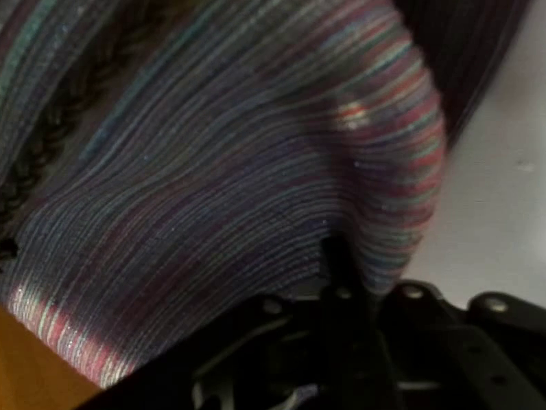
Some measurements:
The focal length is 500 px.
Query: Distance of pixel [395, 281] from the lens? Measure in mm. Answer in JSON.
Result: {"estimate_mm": 139}
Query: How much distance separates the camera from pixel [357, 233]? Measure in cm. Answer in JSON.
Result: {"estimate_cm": 14.4}
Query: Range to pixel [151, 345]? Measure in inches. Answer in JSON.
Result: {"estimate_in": 6.7}
